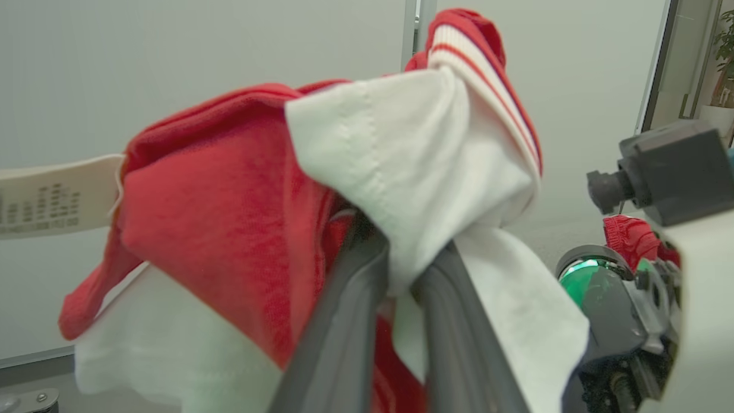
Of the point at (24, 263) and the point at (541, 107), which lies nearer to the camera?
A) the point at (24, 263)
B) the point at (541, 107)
A)
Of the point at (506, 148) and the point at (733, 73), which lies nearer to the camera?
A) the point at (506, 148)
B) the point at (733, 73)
A)
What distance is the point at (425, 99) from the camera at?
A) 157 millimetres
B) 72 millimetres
B)
